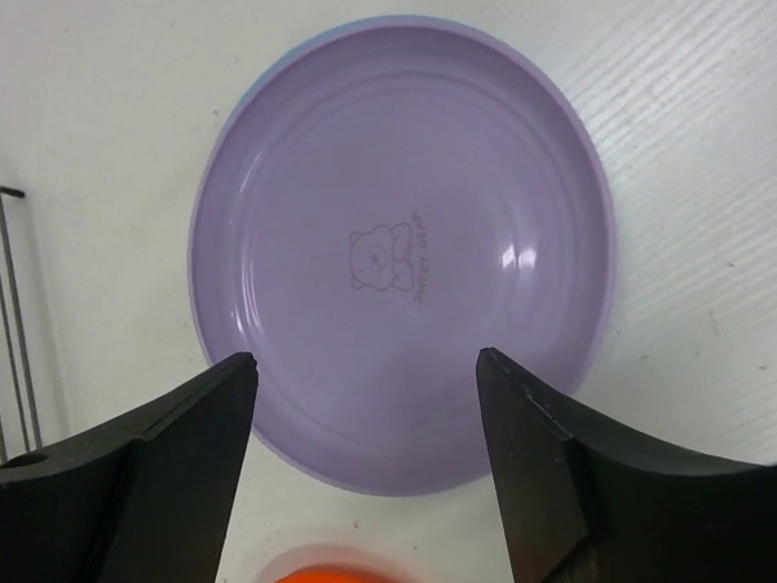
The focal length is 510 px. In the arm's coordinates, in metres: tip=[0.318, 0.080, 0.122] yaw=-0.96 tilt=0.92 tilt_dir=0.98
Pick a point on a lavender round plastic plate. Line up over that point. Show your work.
Lavender round plastic plate: pixel (402, 210)
Where the gripper would land: (454, 330)
Error right in the image ~ -0.023 m
Error up in the image ~ 0.054 m
Image right, in the arm's axes = (cos(yaw), sin(yaw)) = (cos(-0.96), sin(-0.96)) = (0.574, -0.819)
Image up, in the arm's axes = (-sin(yaw), cos(yaw)) = (0.819, 0.574)
Move = error right * image right + error up * image up = -0.023 * (0.574, -0.819) + 0.054 * (0.819, 0.574) = (0.031, 0.050) m
Target = tip + move = (0.318, 0.080) + (0.031, 0.050) = (0.349, 0.130) m
Distance to move = sqrt(0.031**2 + 0.050**2) = 0.059 m
Already lined up (within 0.02 m)? 0.059 >= 0.02, so no
